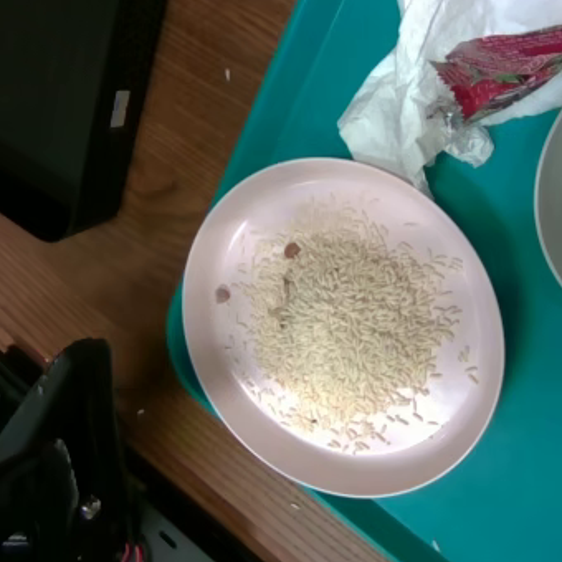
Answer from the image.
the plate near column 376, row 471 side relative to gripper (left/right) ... right
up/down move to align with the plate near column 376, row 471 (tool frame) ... down: 0.155 m
